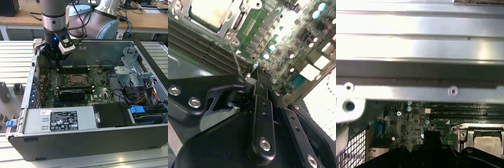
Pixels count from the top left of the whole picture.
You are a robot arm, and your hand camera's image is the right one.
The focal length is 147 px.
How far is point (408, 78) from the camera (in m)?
0.069
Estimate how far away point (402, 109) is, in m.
0.216
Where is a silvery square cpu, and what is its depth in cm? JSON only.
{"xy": [488, 141], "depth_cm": 20.7}
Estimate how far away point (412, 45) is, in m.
0.247
